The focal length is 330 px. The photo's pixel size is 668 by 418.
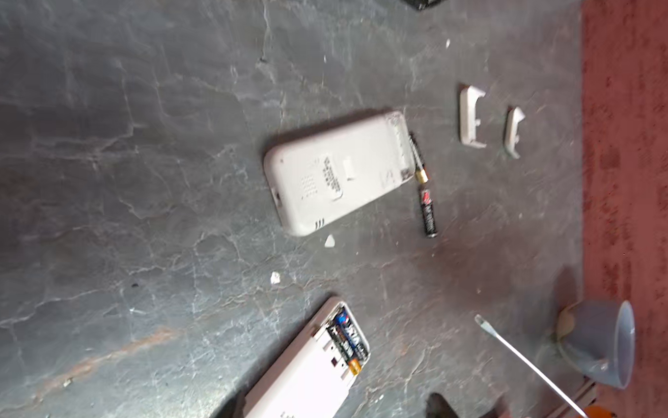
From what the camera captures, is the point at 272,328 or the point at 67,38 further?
the point at 272,328

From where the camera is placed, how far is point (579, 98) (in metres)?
0.621

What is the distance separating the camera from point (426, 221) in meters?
0.301

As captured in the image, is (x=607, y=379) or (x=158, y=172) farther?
(x=607, y=379)

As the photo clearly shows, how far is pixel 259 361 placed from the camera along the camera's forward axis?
196mm

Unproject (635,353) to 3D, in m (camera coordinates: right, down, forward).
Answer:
(0.547, 0.245, 0.586)

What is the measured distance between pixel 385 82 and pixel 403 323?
0.628ft

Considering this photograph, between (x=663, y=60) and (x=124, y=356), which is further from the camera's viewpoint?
(x=663, y=60)

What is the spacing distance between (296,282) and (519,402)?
0.387 metres

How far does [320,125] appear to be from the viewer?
0.235 metres

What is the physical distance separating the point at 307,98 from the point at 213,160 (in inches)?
3.13

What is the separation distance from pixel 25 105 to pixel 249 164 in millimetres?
99

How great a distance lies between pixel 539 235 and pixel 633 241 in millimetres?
280

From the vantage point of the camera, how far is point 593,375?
461mm

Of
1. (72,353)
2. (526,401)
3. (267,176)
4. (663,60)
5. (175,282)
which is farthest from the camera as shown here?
(663,60)

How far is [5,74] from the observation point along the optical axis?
0.135 metres

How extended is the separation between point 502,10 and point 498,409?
1.505ft

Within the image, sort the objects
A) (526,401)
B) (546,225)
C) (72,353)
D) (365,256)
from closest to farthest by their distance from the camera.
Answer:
(72,353) < (365,256) < (526,401) < (546,225)

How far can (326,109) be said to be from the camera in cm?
23.9

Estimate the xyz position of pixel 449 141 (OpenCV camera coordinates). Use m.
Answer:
(0.117, -0.063, 0.338)

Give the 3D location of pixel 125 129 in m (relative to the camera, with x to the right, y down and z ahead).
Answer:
(-0.100, -0.035, 0.160)

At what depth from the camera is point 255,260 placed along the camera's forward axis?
0.198m

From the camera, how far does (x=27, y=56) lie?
0.459ft
